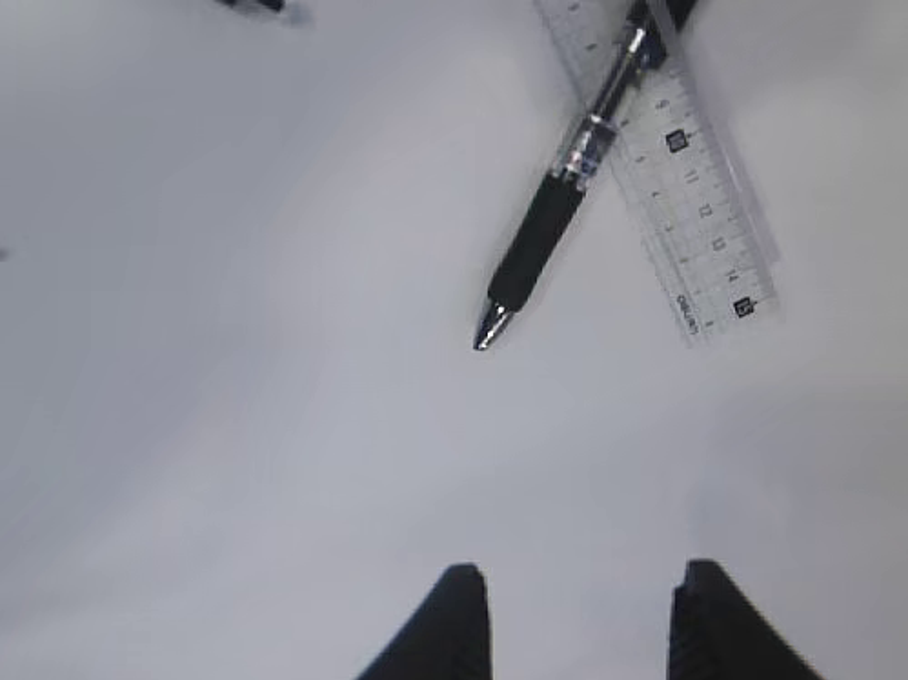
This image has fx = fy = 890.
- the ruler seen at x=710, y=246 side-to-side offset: 0.040 m right.
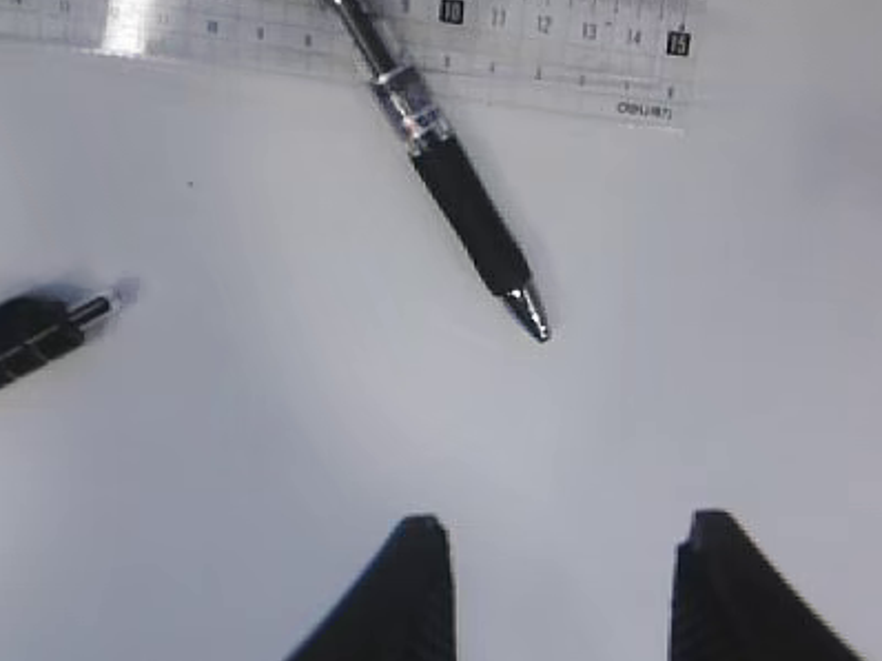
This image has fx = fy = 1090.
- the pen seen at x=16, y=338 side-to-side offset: 0.116 m left.
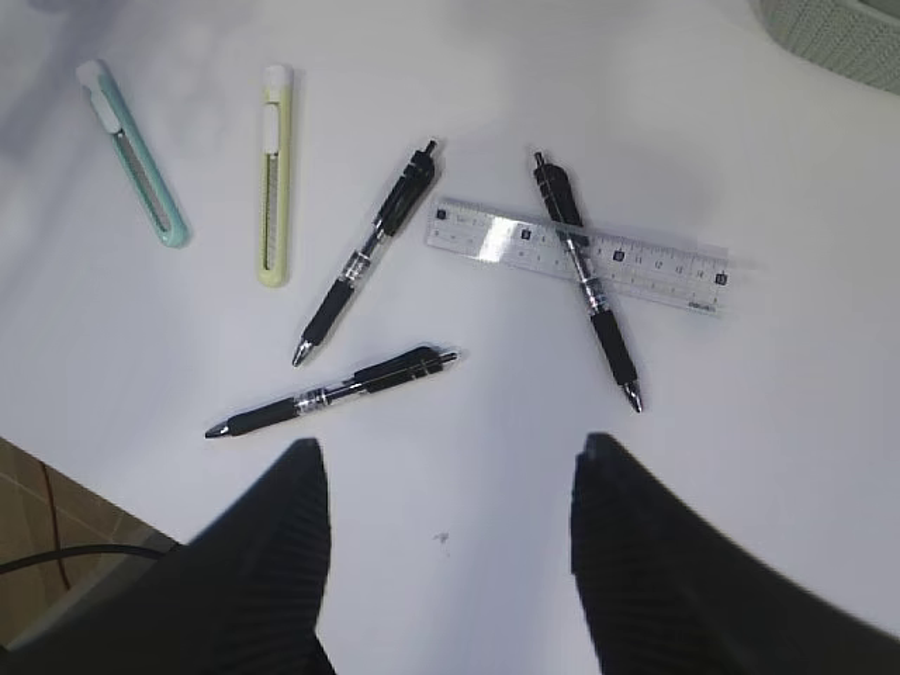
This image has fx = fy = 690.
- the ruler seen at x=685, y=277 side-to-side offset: 0.129 m right.
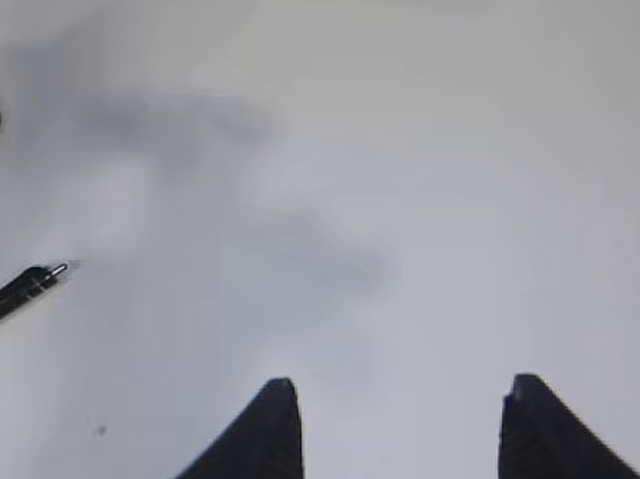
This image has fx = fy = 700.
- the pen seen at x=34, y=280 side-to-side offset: 0.200 m left.
